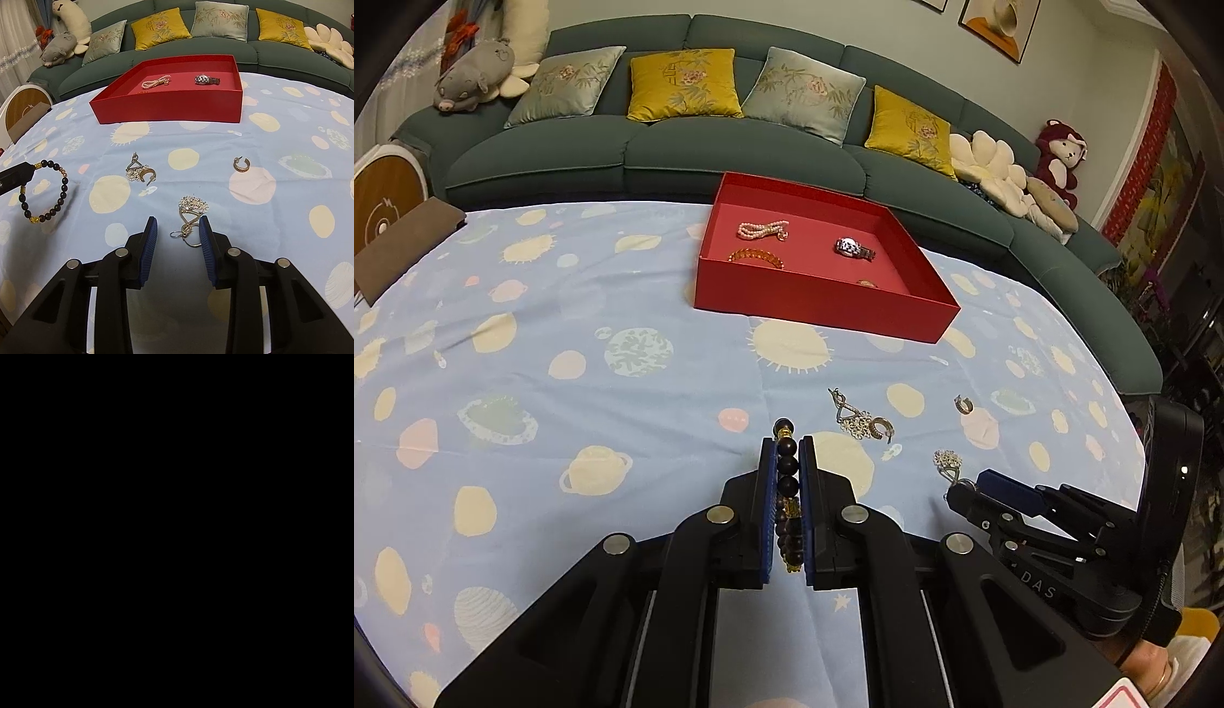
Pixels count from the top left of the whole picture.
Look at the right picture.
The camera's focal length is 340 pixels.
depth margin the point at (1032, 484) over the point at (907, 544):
17cm
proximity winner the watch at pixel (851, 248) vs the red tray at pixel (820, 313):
The red tray
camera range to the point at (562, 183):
68cm
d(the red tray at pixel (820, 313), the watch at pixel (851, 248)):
16cm
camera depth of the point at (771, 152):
81cm
